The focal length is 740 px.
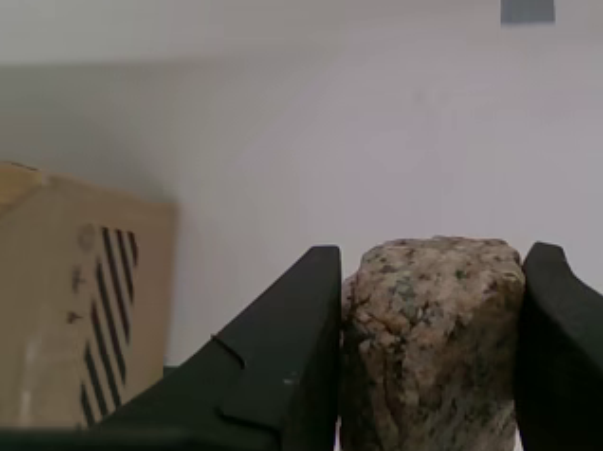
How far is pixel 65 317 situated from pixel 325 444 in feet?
0.656

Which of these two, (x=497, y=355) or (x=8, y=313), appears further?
(x=8, y=313)

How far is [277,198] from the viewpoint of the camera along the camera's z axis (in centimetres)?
35.3

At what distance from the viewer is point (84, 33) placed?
39.3 cm

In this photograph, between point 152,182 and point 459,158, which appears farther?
point 152,182

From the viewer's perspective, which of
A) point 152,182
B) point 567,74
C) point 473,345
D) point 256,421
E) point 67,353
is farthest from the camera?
point 152,182

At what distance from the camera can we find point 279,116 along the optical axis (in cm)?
35.7

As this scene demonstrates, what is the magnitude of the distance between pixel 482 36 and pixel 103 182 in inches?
7.86

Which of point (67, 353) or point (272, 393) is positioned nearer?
point (272, 393)

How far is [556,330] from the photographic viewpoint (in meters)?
0.080

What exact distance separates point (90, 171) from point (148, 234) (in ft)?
0.236

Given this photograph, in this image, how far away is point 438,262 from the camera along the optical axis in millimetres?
95

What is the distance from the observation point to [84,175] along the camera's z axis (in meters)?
0.383

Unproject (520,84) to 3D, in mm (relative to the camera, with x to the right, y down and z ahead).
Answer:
(100, -64, 326)

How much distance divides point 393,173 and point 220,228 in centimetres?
8.6

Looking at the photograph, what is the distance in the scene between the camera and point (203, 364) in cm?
7.2

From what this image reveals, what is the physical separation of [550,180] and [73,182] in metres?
0.196

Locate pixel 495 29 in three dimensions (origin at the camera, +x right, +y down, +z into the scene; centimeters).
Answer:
(9.0, -9.1, 33.2)

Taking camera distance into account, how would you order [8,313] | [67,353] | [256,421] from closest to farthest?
[256,421] < [8,313] < [67,353]

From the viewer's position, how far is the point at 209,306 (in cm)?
35.7

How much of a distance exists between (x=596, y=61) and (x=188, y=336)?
225 millimetres

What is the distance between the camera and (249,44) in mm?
366

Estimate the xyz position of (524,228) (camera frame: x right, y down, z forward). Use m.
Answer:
(0.098, 0.001, 0.321)
